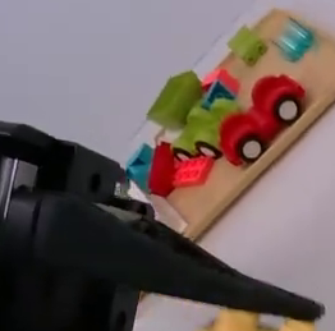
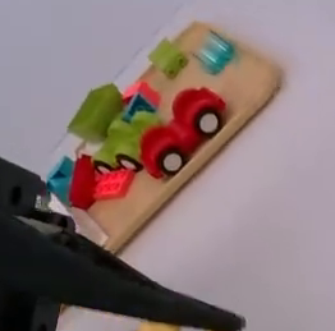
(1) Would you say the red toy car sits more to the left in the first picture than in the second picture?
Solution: No.
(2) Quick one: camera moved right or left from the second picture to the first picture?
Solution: Left.
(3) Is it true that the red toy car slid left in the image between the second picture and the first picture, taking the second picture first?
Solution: No.
